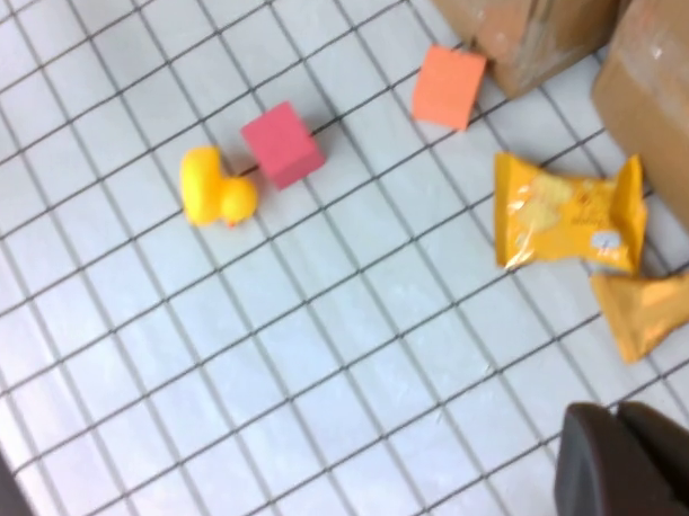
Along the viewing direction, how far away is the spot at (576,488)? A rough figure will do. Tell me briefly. The camera depth at the spot at (576,488) is 107 millimeters.
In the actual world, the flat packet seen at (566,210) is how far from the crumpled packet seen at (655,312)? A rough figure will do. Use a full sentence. From the flat packet seen at (566,210) to the crumpled packet seen at (655,312) it is 77 millimeters.
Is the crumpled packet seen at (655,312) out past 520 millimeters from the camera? No.
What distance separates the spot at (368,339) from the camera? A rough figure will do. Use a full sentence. From where the picture was taken, the spot at (368,339) is about 434 millimeters away.
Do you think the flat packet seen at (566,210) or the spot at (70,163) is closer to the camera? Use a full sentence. Between the flat packet seen at (566,210) and the spot at (70,163), the lens is nearest to the flat packet seen at (566,210).
